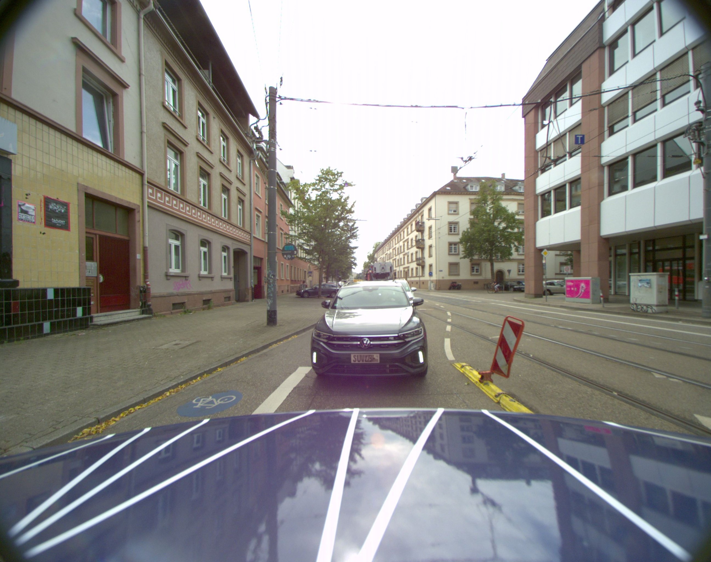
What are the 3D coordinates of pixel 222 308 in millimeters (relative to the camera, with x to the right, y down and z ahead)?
(-7528, 1386, 13964)

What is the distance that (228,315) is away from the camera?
1146 centimetres

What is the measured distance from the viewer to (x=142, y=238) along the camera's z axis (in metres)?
8.61

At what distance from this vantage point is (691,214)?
10.5 metres

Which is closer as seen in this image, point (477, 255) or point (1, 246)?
point (1, 246)

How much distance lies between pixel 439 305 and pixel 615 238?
33.8 feet

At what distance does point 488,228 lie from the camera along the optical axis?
30865 mm

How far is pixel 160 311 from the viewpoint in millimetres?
9492

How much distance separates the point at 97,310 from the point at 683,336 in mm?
17027

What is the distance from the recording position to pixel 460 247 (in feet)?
127

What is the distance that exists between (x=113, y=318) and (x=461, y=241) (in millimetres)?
35655

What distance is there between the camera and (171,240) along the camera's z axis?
10.9m

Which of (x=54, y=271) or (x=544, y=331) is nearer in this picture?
(x=54, y=271)

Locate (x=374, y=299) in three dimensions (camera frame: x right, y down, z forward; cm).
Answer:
(34, 31, 486)

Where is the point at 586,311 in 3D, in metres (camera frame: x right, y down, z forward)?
(11.60, 1.39, 12.64)

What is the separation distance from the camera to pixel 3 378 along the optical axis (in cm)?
398

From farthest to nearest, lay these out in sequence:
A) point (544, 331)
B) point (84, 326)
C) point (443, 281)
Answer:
1. point (443, 281)
2. point (544, 331)
3. point (84, 326)

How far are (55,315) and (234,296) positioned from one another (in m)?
9.82

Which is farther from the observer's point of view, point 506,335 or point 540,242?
point 540,242

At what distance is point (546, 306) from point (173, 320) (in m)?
19.4

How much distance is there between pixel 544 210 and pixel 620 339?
1633cm

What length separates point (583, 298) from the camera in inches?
574

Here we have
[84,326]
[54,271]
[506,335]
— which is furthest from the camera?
[84,326]
